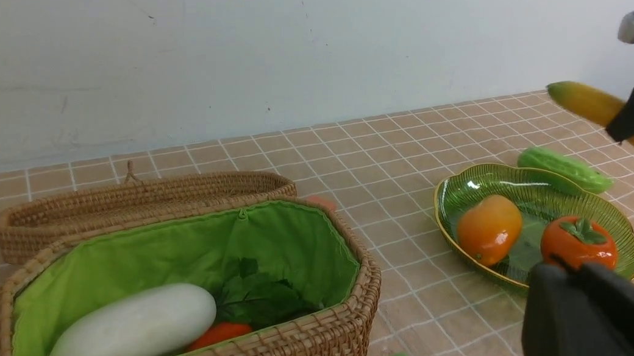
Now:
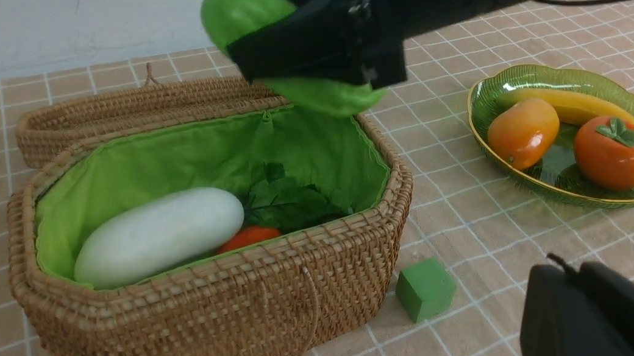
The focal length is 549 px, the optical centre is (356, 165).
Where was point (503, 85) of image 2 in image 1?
[468, 183]
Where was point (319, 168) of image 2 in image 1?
[291, 263]
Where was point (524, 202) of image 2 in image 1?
[490, 296]
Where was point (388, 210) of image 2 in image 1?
[357, 305]
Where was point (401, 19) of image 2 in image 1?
moved
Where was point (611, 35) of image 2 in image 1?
[566, 137]
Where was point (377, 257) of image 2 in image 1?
[346, 352]
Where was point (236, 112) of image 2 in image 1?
[213, 210]
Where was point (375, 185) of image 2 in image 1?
[345, 280]
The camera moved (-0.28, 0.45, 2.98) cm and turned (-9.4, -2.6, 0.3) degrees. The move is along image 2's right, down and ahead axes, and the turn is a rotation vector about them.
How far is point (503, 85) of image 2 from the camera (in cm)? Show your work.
Match in image 1: (468, 183)
Lens distortion: small
With the camera's turn undone = (468, 183) rotated by (9.4, 2.6, -0.3) degrees = (495, 92)
Disparity in x = 495 − 503 = -8 px, too small to triangulate
Depth by eye ≈ 68.1 cm
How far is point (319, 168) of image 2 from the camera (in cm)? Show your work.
Match in image 1: (291, 263)
Lens distortion: small
With the camera's turn undone = (291, 263) rotated by (9.4, 2.6, -0.3) degrees = (317, 172)
Disparity in y = 172 − 168 = 4 px, too small to triangulate
Depth by eye ≈ 50.3 cm
